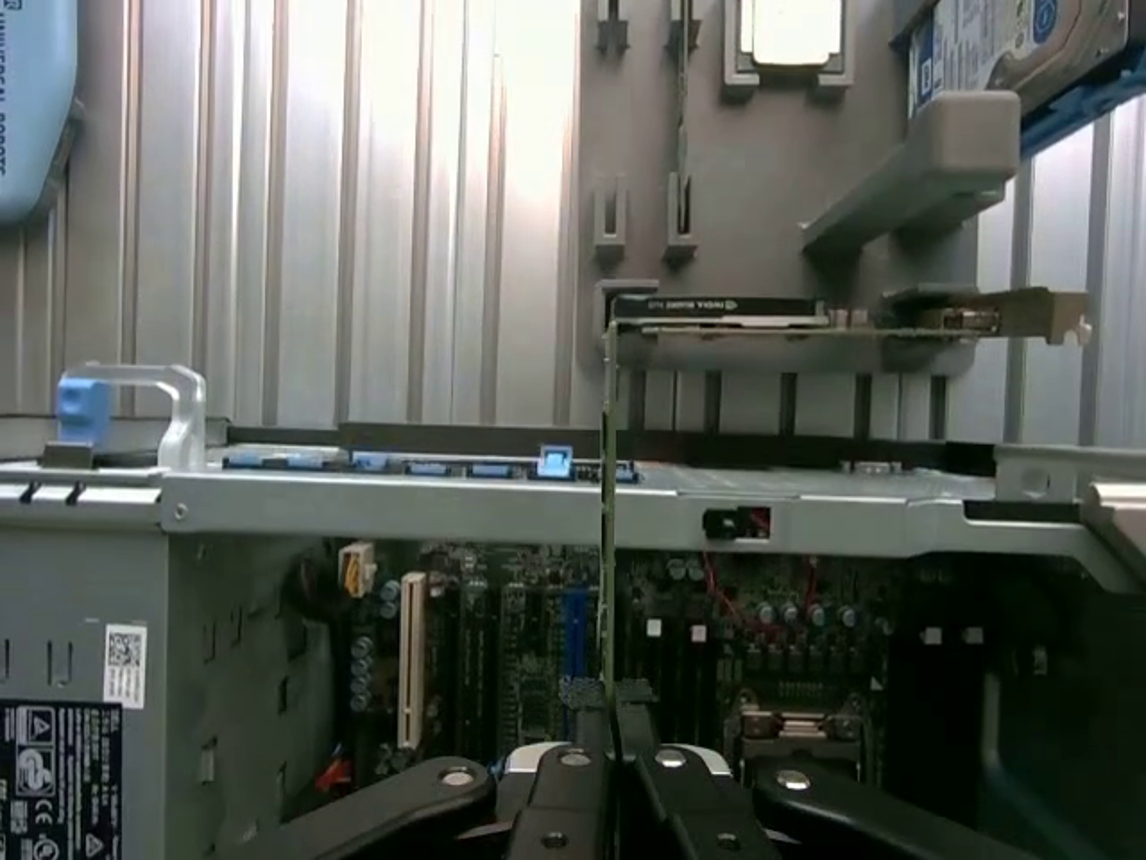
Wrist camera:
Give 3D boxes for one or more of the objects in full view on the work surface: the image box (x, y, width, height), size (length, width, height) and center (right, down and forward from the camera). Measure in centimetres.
gray plastic holder: [804, 91, 217, 163], [7.7, 3.0, 14.5], [15.5, -9.6, 30.1] cm
gray plastic holder: [593, 176, 36, 93], [4.2, 1.6, 2.7], [1.8, -10.5, 36.2] cm

